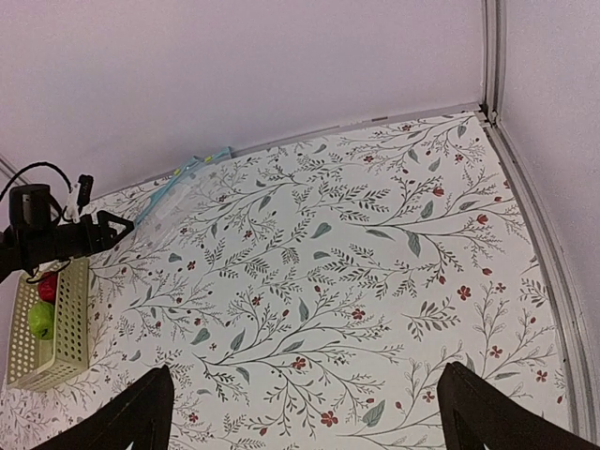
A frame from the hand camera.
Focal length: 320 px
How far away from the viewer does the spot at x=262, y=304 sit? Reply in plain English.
Seen from the camera, the spot at x=262, y=304 lies at a depth of 412 millimetres.
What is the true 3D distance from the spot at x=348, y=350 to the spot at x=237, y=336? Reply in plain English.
In the real scene, the spot at x=348, y=350 and the spot at x=237, y=336 are separated by 147 millimetres, point to point.
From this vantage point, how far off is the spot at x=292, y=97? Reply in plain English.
The spot at x=292, y=97 is at a depth of 536 millimetres.
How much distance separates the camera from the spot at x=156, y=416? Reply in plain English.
In this image, the depth of the spot at x=156, y=416 is roughly 80 millimetres.
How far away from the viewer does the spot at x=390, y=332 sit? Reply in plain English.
The spot at x=390, y=332 lies at roughly 338 millimetres from the camera.
